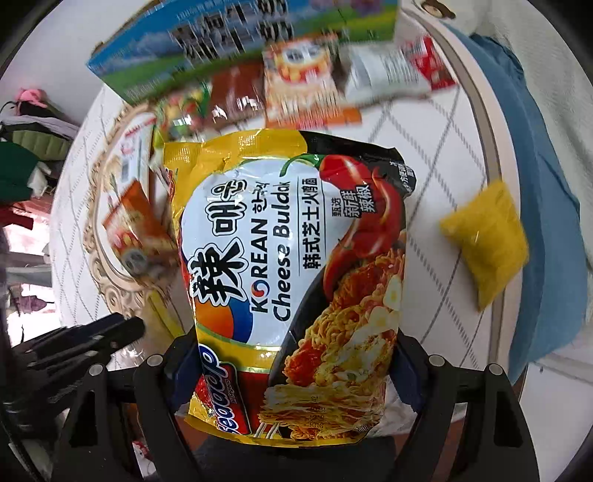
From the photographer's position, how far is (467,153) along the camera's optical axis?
0.15m

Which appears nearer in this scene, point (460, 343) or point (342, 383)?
point (342, 383)

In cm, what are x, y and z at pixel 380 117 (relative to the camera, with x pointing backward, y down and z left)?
(-16.8, -11.8, -7.5)

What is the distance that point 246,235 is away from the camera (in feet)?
0.24

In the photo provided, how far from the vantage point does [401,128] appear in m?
0.16

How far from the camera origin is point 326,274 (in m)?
0.07

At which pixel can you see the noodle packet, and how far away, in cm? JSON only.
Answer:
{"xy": [296, 267], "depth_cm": 7.5}

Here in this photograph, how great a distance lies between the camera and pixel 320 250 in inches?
2.92

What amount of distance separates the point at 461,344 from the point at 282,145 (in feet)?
0.73

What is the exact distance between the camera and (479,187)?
14.9 centimetres

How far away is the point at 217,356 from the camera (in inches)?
3.05

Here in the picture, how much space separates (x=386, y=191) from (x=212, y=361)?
0.303 ft

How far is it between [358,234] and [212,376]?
0.08m

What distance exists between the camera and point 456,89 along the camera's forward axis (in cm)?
15.6

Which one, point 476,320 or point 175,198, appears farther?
point 476,320

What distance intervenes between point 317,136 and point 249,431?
138mm

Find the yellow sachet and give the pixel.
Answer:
(486, 241)

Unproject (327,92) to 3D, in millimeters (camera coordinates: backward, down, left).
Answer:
(-178, -150, -30)
